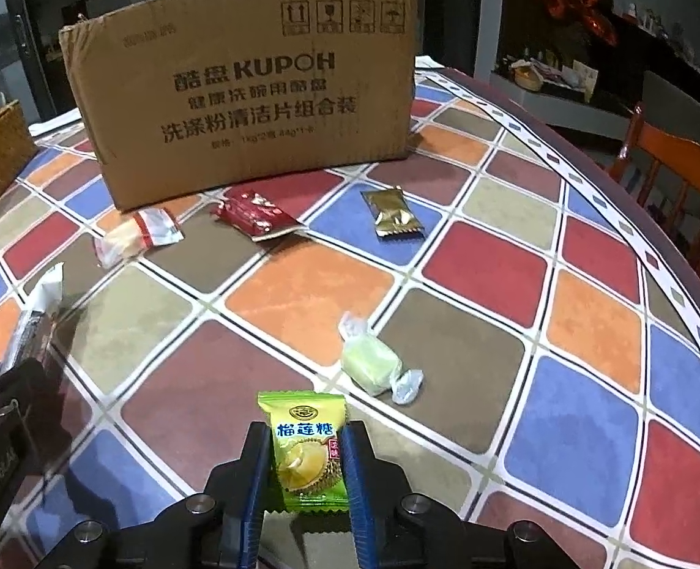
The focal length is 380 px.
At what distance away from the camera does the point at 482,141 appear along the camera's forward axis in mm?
343

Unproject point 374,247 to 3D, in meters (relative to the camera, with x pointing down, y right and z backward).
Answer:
(-0.021, 0.014, -0.218)

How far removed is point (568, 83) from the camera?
6.209 ft

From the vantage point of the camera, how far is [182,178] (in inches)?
9.63

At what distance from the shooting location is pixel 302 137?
25.4 centimetres

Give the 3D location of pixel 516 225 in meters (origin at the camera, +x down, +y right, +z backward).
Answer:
(-0.043, 0.116, -0.244)

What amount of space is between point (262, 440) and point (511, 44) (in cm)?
271.2

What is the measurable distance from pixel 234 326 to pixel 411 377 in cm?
8.6

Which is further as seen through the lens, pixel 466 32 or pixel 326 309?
pixel 466 32

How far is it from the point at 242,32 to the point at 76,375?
216 millimetres

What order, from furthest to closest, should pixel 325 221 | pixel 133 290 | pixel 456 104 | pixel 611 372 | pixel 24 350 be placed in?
pixel 456 104 > pixel 325 221 > pixel 133 290 > pixel 611 372 > pixel 24 350

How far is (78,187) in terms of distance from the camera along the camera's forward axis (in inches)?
11.28

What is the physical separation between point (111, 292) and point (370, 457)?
0.180 metres

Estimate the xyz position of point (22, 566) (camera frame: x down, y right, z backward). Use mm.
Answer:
(115, -136, -78)

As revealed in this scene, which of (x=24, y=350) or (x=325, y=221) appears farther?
(x=325, y=221)

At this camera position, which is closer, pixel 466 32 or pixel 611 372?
pixel 611 372

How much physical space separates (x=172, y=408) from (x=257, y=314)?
0.062 metres

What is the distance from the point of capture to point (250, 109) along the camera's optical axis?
226mm

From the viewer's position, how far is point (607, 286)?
209 mm

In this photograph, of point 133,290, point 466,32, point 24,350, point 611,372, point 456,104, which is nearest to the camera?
point 24,350

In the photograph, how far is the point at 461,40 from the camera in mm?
2436

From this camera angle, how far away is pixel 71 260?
0.211 m

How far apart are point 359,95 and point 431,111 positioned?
0.618 feet
